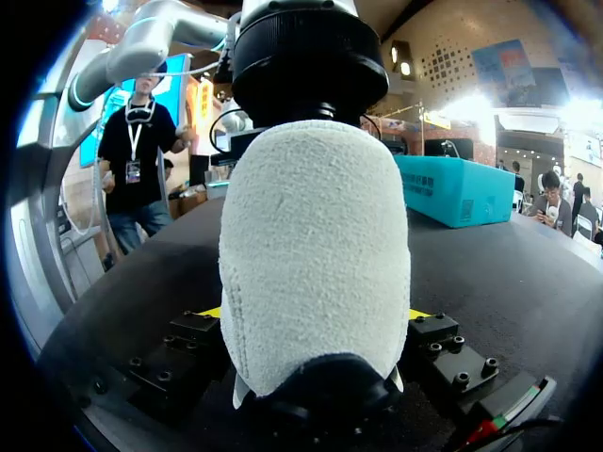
### What's the range from the camera to the spot at (x=463, y=195)?
30.8 centimeters

### the depth at the spot at (x=381, y=95)?
7.1 centimeters

### Range to the spot at (x=447, y=137)?
443.0 centimeters

### Is the spot at (x=372, y=235) nearer to the camera than the spot at (x=227, y=161), or the other way round?
The spot at (x=372, y=235)

### Who is nearer to the camera, the spot at (x=447, y=149) or the spot at (x=219, y=185)?
The spot at (x=219, y=185)

### What is the Euclidean distance between the spot at (x=227, y=161) and the spot at (x=381, y=95)?
10.7 centimeters

